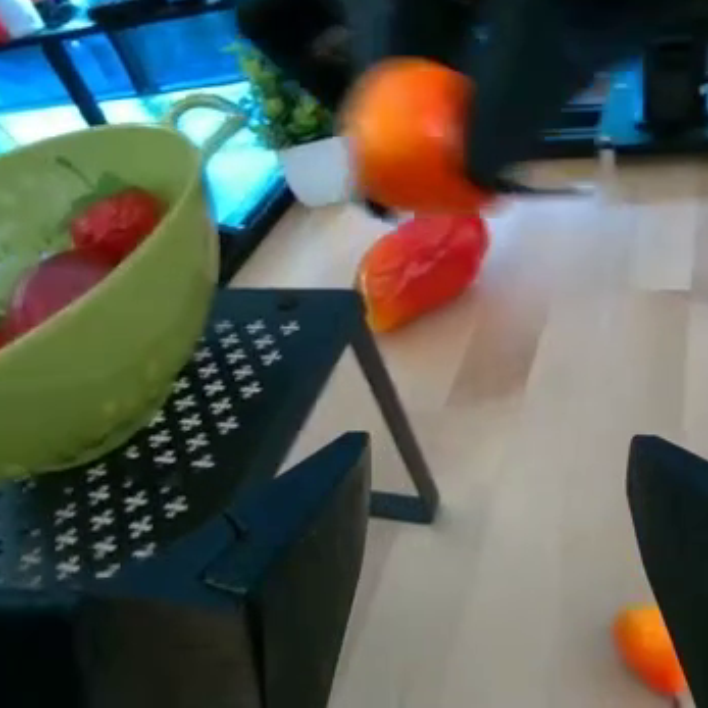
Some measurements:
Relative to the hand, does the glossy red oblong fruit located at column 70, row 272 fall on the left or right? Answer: left
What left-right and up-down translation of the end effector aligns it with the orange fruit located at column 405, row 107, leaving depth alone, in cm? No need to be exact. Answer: 2 to the left, 6 up
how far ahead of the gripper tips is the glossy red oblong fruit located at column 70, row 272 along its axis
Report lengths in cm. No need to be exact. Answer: 11
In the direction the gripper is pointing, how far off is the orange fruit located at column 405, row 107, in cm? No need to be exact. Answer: 4
